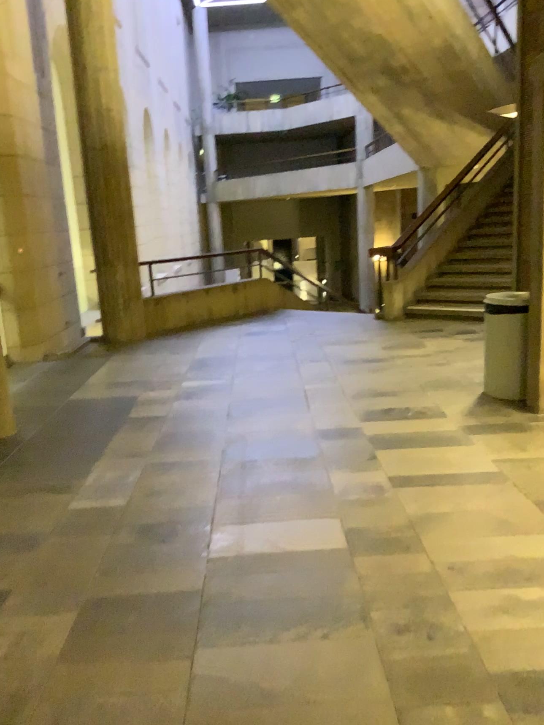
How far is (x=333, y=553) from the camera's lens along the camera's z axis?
2813 mm

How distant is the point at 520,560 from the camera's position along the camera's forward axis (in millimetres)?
2675

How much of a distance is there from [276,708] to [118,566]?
1.08 metres

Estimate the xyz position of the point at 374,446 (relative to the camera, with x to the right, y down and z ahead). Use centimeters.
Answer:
(61, 50, 404)

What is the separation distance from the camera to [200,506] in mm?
3329

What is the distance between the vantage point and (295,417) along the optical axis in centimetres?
465

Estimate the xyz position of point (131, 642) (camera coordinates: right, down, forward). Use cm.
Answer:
(-48, 95, 228)

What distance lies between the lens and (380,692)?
6.50ft

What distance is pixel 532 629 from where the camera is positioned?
2.24 m

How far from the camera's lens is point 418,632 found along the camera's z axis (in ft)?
7.37

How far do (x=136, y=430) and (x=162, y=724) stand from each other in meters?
2.78

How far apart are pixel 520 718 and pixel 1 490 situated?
2848mm

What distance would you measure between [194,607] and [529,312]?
10.4 feet

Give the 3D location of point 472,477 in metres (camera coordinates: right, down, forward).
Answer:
(1.04, 0.60, 3.50)

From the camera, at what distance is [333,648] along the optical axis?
220cm

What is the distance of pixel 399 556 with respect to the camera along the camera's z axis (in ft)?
9.02
